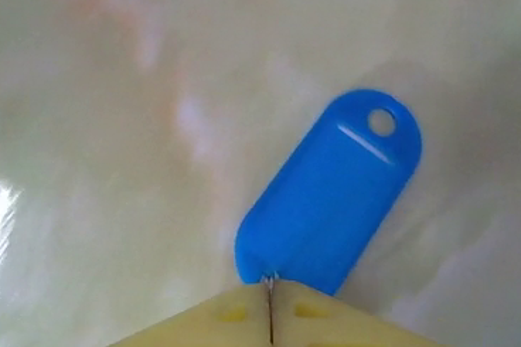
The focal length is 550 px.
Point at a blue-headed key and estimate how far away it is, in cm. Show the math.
Position in the image: (331, 189)
Opposite edges: (282, 166), (377, 227)
Apparent span = sqrt((377 - 282)^2 + (227 - 166)^2) = 113 px
Physical span: about 2.2 cm
Distance from the camera = focal length * physical span / apparent span = 550 * 2.2 / 113 = 10.7 cm
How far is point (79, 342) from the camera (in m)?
0.101
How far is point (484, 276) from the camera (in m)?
0.109
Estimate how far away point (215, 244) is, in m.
0.107
